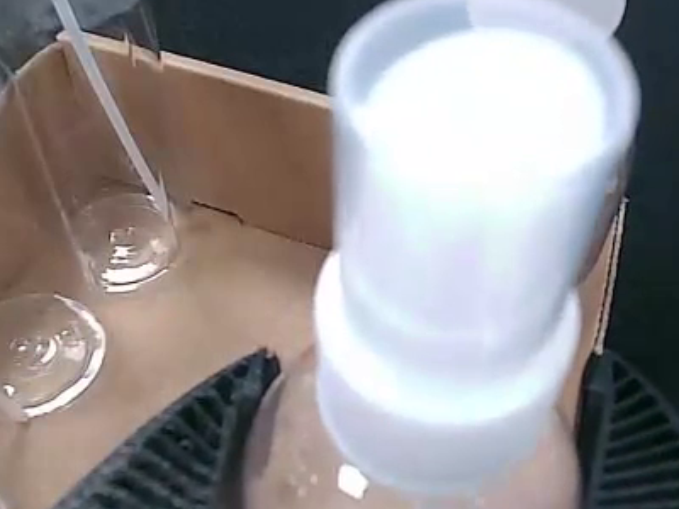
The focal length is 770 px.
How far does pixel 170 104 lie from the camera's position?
20.0 cm

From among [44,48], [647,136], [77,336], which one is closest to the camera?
[44,48]

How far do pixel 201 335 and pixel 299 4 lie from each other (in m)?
0.147

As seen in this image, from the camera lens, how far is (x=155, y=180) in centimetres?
20.9

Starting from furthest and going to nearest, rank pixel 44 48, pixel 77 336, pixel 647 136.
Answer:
pixel 647 136 > pixel 77 336 > pixel 44 48

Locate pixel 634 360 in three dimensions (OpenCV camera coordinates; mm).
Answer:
(78, 28, 201)

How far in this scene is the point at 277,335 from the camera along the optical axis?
7.96 inches

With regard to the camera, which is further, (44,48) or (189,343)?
(189,343)

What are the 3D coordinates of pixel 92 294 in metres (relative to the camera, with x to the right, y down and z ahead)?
(-0.066, 0.011, 0.209)

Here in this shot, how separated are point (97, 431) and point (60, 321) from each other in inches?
1.32

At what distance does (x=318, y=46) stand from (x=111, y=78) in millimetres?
113

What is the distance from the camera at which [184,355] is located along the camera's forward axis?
0.653ft

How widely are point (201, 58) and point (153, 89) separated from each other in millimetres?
86

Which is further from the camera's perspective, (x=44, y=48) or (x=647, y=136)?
(x=647, y=136)

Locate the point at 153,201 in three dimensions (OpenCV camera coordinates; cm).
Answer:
(-5.1, -1.5, 21.4)

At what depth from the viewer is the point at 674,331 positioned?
207 millimetres

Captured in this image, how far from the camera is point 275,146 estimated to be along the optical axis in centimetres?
19.9

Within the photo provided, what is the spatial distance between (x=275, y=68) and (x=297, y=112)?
0.295ft

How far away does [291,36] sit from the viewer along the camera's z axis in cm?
28.0

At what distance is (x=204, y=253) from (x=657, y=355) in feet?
0.415

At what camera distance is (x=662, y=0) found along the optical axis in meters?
0.300

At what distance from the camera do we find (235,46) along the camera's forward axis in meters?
0.277
